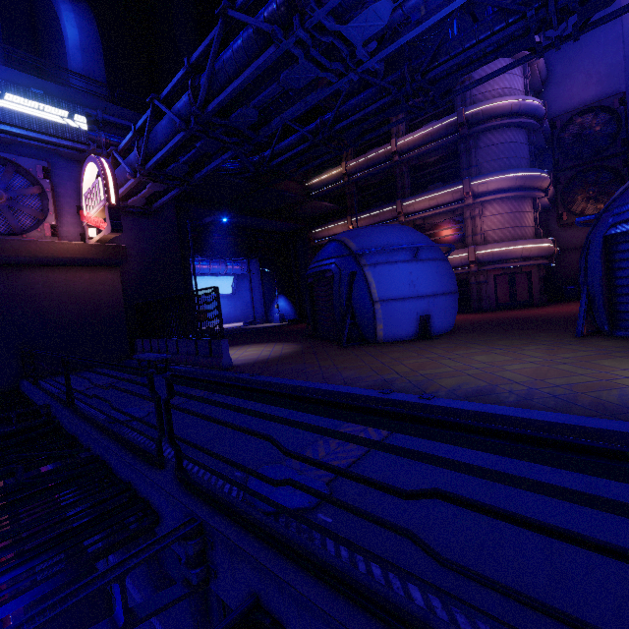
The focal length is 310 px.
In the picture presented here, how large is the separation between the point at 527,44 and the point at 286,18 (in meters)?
9.96

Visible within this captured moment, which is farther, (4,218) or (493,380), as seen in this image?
(4,218)

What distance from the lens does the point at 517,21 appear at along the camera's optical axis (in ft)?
36.9

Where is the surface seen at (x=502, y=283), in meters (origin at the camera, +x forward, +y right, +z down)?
(22.47, 13.45, -2.21)

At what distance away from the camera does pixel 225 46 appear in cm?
3147

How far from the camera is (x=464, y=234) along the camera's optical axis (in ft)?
76.2

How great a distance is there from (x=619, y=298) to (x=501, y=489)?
31.2 feet

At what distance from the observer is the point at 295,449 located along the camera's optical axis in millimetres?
4449

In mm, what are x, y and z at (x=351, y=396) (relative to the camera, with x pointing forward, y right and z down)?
(6320, 741, 1649)

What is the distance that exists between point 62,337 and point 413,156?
2535 centimetres

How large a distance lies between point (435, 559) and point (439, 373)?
6050 millimetres

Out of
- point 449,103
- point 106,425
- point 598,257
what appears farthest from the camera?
point 449,103

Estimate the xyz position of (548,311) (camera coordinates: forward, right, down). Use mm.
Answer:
(18453, 13753, -202)

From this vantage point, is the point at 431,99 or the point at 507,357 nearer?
the point at 507,357

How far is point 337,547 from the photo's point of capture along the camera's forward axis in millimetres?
2611

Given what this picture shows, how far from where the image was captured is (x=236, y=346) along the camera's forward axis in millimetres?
16812

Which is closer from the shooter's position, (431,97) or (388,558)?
(388,558)

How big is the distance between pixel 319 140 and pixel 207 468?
18.1 m

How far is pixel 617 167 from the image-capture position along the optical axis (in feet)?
73.8

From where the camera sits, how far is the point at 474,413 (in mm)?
4809

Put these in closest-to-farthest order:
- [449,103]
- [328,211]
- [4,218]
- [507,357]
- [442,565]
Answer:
1. [442,565]
2. [507,357]
3. [4,218]
4. [449,103]
5. [328,211]

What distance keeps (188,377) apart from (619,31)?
36.5 meters

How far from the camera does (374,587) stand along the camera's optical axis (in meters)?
2.07
